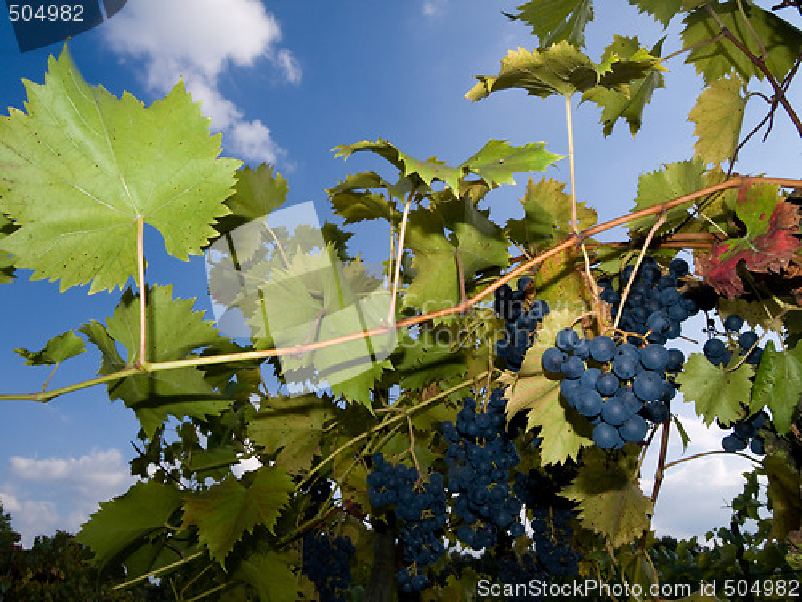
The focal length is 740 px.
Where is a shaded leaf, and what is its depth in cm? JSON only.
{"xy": [236, 509], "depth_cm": 72.8}
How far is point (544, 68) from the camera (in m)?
0.55
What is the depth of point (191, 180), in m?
0.52
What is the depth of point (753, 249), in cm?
52.3
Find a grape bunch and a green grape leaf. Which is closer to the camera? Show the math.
Grape bunch: at (483, 472), depth ~ 70.0 cm
Green grape leaf: at (562, 73), depth ~ 54.8 cm
Depths: 54.8 < 70.0
Closer: green grape leaf
